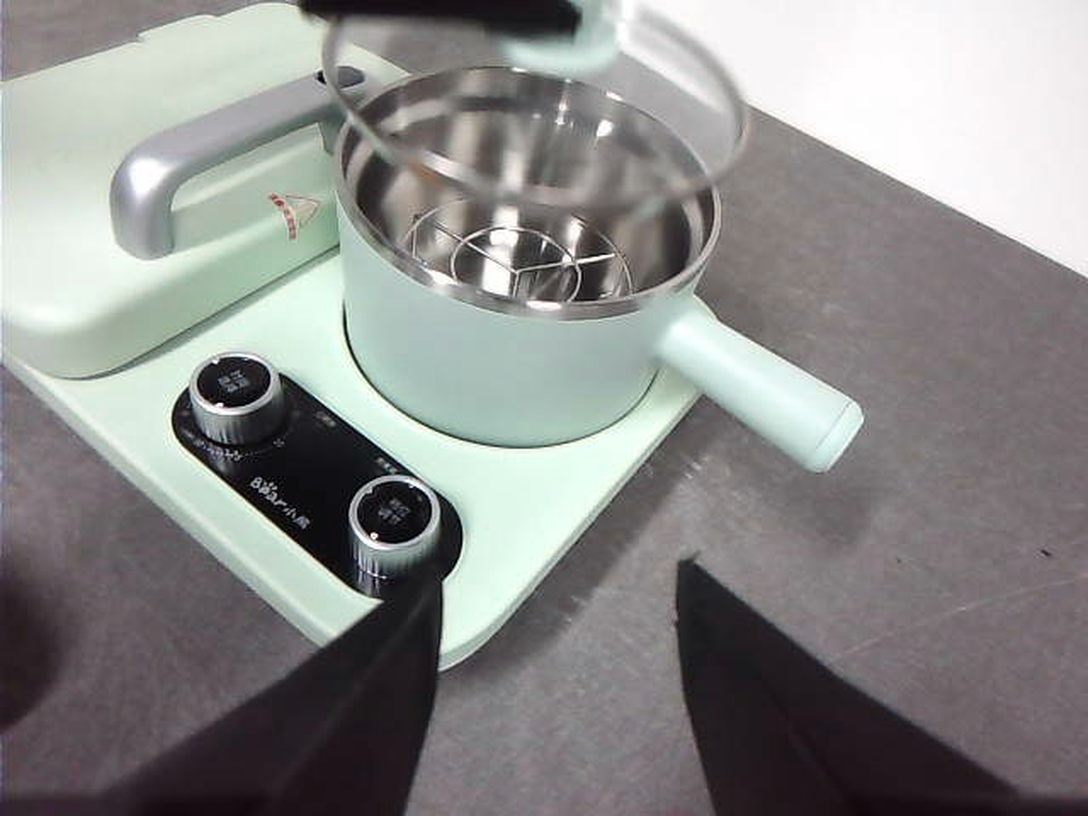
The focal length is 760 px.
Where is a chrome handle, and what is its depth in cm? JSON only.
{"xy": [191, 148], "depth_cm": 30.7}
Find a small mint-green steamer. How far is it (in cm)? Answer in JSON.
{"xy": [515, 323], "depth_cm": 27.2}
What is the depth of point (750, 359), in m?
0.300
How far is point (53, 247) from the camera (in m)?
0.310
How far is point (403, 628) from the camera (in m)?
0.098
